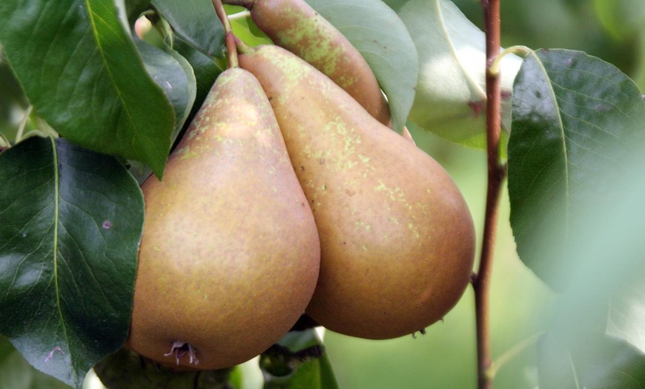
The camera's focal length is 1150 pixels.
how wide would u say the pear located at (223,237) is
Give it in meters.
0.061 m
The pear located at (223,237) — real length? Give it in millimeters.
103 mm
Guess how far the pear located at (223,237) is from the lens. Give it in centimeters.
39.3 cm
